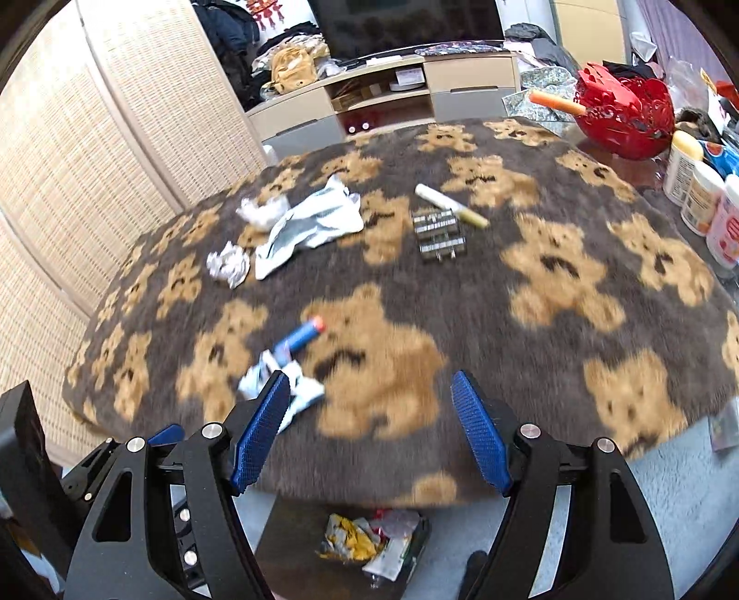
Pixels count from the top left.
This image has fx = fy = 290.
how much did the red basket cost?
can't tell from the photo

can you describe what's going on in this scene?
a gripper with blue pads is reaching toward a table covered in a fuzzy dark cloth with a teddy bear print. crumpled white paper or tissue, a blue tube with an orange-red end, a pale stick and a small dark silvery item are scattered on it, with a red basket and some bottles off to the right. there's a tv on a cluttered stand in the back and a bin with trash in it below the near edge of the table.

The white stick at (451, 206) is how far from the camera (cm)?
25.8

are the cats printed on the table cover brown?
they're teddy bears, not cats, but yes, brown

